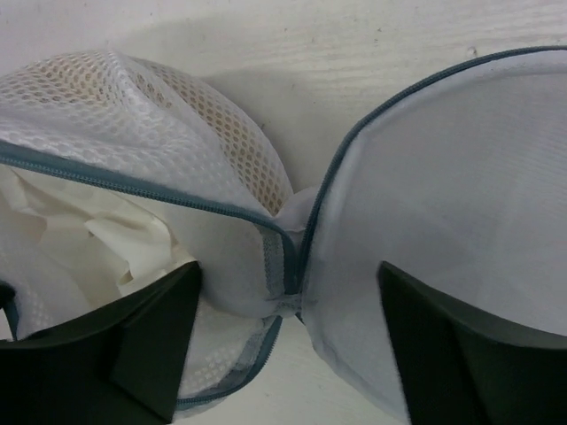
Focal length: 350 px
Operator: How far away from the viewer does the hinge at [285, 257] sit? Round it. Say it as you would aloud.
Robot: Fourteen centimetres.
